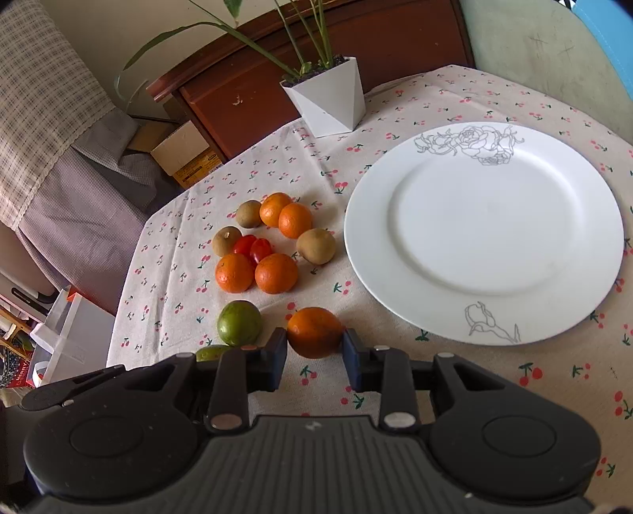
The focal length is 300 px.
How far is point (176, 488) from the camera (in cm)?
3.5
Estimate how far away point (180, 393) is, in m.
0.066
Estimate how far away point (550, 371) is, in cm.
10.8
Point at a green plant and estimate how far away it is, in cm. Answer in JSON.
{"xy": [293, 75], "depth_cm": 31.1}
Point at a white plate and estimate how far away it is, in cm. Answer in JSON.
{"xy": [484, 233], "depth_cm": 16.7}
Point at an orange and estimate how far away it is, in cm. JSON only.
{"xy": [315, 332], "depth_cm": 13.4}
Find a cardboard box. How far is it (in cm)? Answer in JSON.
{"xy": [185, 155], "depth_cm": 52.0}
